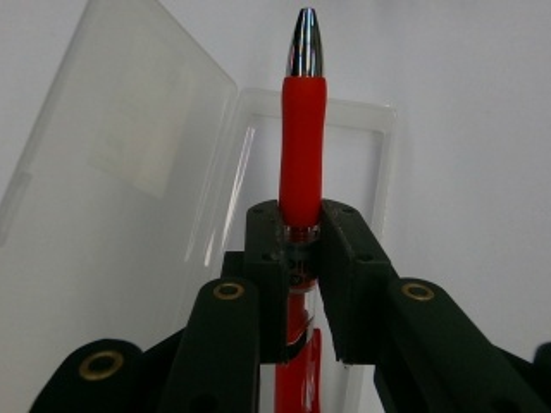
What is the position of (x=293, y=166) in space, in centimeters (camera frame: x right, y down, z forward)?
(0.5, -1.0, 9.5)

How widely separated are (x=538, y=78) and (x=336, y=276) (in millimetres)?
170

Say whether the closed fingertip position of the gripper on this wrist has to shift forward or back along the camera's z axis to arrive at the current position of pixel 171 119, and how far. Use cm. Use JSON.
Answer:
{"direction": "forward", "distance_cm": 3.5}

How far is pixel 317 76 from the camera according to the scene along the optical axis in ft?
0.312

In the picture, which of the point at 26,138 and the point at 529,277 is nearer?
the point at 529,277

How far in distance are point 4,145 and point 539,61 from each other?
0.288 meters

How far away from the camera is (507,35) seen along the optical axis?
0.626 feet

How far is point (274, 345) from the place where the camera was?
7.6 centimetres

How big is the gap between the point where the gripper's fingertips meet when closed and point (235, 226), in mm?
68

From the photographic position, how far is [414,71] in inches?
7.49

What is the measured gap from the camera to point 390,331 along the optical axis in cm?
6.9

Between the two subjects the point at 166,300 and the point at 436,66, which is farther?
the point at 436,66

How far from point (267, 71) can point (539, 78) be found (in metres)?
0.133

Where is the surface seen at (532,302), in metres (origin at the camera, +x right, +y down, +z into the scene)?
(0.105, 0.039, 0.154)

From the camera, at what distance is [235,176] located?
0.183 metres

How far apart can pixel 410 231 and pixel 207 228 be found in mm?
93

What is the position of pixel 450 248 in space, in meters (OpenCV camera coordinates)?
(0.076, 0.018, 0.163)

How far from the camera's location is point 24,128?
20.9cm

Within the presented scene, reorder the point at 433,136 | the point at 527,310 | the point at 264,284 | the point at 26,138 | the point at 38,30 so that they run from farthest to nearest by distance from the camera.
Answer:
the point at 38,30
the point at 26,138
the point at 433,136
the point at 527,310
the point at 264,284

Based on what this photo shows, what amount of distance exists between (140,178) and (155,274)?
42 millimetres

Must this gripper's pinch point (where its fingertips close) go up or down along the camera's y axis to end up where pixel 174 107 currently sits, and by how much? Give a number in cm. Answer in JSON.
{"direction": "up", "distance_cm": 4.7}

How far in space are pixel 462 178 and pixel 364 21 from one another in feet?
0.329

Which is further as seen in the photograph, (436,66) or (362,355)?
(436,66)

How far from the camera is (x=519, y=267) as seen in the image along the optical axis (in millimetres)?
158

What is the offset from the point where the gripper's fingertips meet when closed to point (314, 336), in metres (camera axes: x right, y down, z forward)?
(0.003, 0.030, -0.008)

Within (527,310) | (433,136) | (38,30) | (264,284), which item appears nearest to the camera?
(264,284)

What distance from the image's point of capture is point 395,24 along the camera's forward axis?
200 mm
